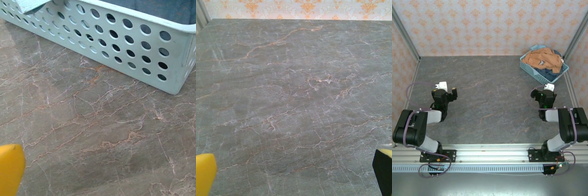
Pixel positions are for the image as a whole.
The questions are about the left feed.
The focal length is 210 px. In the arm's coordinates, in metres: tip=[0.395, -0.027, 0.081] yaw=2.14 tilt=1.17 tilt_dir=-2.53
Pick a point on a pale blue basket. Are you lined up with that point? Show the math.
Pale blue basket: at (133, 49)
Spot straight below the gripper: (134, 187)
Gap right in the picture ≈ 0.005 m
Gap up in the picture ≈ 0.091 m
Picture right, in the arm's axes = (cos(yaw), sin(yaw)) = (cos(2.14), sin(2.14)) = (-0.539, 0.842)
Picture up, in the arm's axes = (-sin(yaw), cos(yaw)) = (-0.842, -0.539)
Move = gap right · picture right + gap up · picture up = 0.005 · (-0.539, 0.842) + 0.091 · (-0.842, -0.539) = (-0.079, -0.045) m
Target = tip + move = (0.395, -0.027) + (-0.079, -0.045) = (0.316, -0.072) m
Distance to move = √((-0.079)² + (-0.045)²) = 0.091 m
Lined up (within 0.02 m)? 0.091 ≥ 0.02, so no
